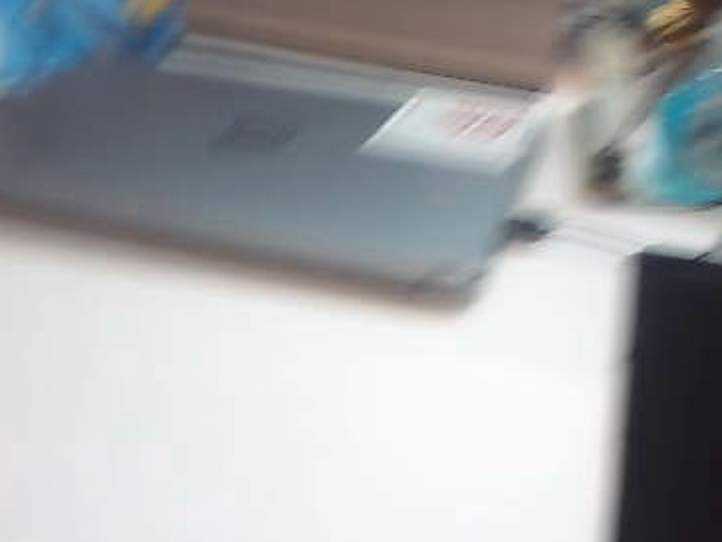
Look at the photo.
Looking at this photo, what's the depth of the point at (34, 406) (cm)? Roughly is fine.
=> 37 cm.
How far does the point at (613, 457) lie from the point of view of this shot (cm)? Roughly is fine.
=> 34 cm.
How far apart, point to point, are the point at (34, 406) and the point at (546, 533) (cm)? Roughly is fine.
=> 20 cm.
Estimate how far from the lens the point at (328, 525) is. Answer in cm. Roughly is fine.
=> 31 cm.
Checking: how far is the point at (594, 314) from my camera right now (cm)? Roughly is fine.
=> 43 cm.
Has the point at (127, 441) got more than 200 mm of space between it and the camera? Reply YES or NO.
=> YES.
